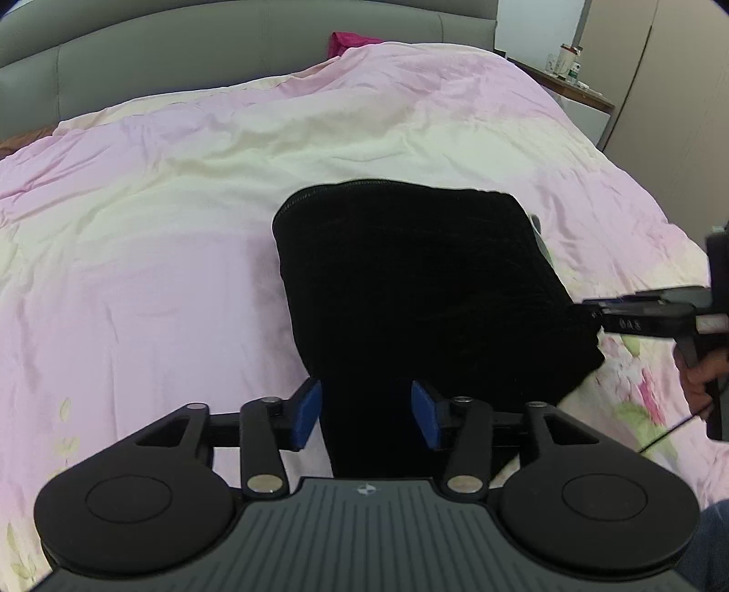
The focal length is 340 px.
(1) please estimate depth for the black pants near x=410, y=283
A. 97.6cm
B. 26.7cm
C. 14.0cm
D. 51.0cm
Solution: B
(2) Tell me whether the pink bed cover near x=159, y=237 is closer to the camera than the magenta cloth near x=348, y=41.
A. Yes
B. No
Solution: A
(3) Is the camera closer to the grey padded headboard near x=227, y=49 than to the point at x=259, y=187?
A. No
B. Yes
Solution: A
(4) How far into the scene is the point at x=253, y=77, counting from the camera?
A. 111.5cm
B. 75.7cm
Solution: B
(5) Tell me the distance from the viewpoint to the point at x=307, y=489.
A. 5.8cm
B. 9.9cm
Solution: A
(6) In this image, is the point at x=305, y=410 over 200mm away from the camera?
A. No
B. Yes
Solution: A
